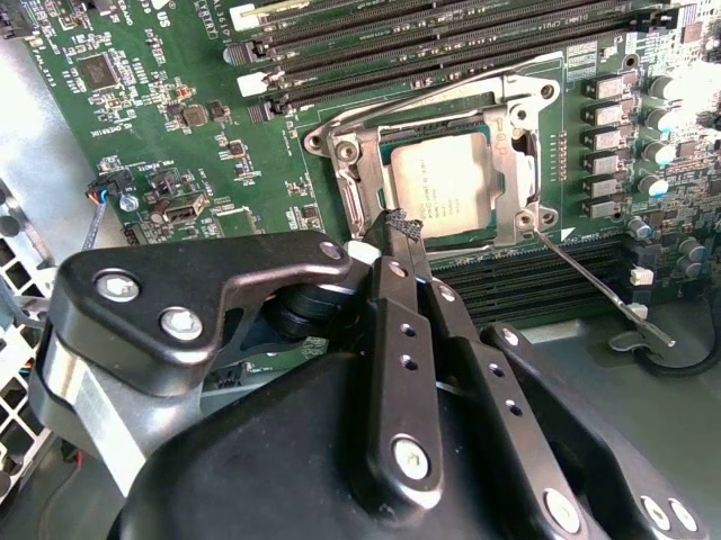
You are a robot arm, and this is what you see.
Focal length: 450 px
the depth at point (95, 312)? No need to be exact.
3 inches.

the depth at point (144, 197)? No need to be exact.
8 inches.

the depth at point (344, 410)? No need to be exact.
3 inches.

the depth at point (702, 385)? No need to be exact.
7 inches.

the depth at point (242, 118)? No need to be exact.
7 inches.

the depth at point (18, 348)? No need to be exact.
8 inches.

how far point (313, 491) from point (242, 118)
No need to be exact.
6 inches.

